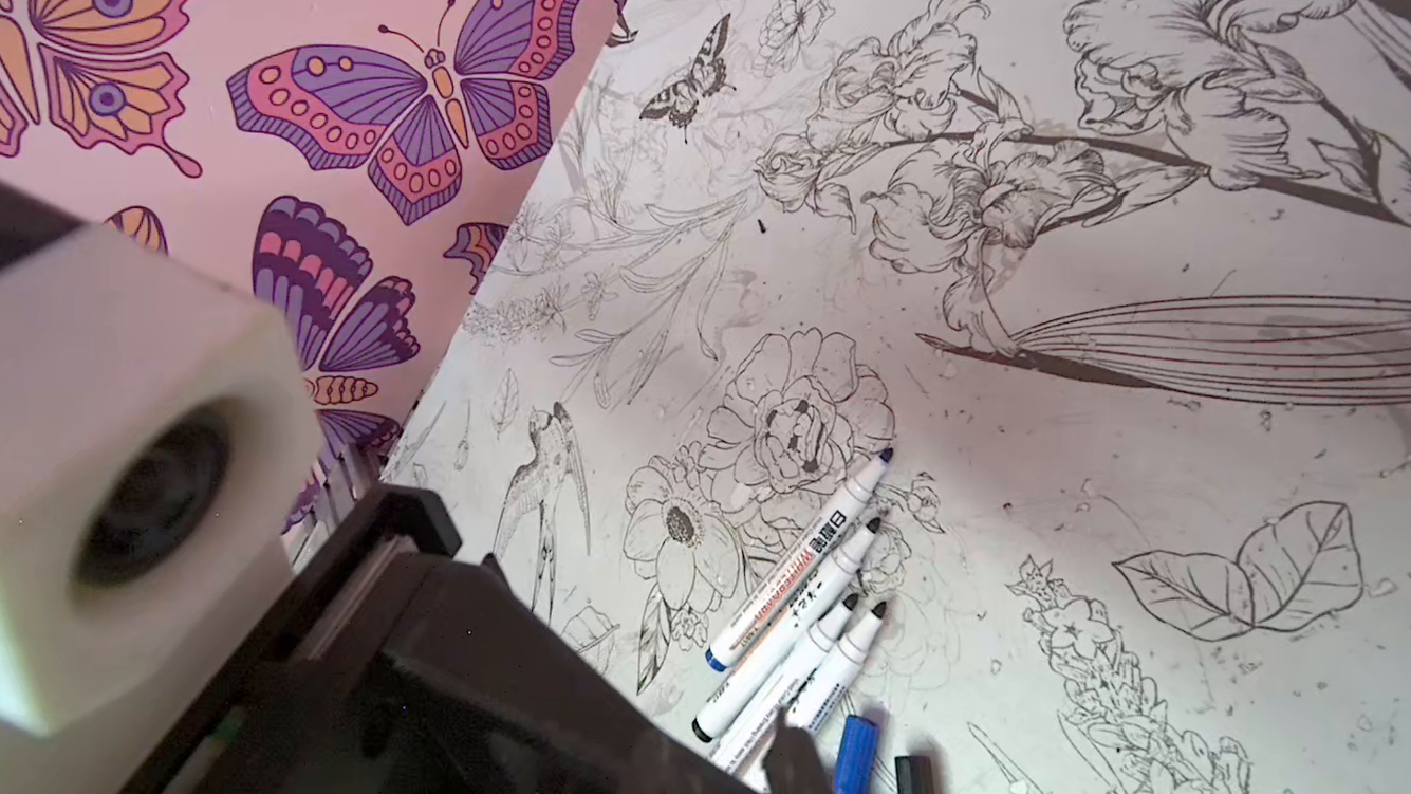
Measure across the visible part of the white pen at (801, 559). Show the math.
Physical size ≈ 12.4 cm
Edge pixels: (713, 667), (892, 451)
Apparent size = √((892 - 713)² + (667 - 451)²) = 281 px
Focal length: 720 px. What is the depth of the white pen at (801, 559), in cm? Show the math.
Distance from the camera = focal length · physical size / apparent size = 720 · 12.4 / 281 = 31.8 cm
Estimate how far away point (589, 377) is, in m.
0.473
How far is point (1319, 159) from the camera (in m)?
0.243
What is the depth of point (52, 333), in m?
0.061
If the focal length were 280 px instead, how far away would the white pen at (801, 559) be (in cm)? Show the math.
Distance from the camera = focal length · physical size / apparent size = 280 · 12.4 / 281 = 12.4 cm
